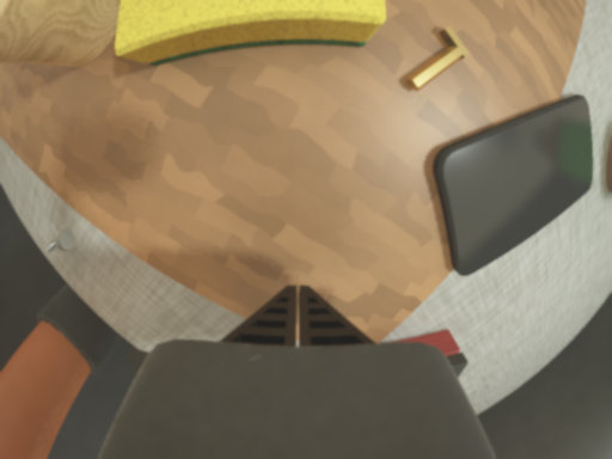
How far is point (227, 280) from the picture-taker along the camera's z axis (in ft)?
0.40

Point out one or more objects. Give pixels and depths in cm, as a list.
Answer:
- phone (513, 181): 9.2 cm
- bolt (62, 242): 10.1 cm
- hex key (440, 61): 7.4 cm

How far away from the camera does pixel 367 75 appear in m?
0.08

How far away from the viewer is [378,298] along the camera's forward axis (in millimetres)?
128

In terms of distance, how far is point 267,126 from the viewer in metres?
0.09

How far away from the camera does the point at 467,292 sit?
0.436 feet

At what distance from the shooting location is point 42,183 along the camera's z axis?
0.10m

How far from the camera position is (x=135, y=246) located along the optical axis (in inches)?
4.46

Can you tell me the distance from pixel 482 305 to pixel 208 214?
187mm

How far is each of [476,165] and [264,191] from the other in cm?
9.7

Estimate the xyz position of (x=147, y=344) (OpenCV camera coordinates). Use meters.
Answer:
(-0.127, 0.092, 0.151)

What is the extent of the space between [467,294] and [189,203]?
174 mm

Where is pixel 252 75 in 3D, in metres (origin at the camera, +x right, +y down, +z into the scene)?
(-0.021, -0.062, 0.083)

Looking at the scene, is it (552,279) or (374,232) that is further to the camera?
(552,279)

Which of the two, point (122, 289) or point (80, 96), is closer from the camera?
point (80, 96)

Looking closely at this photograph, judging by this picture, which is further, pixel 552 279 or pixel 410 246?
pixel 552 279

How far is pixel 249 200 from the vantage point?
0.10 metres

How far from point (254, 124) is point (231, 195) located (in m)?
0.03
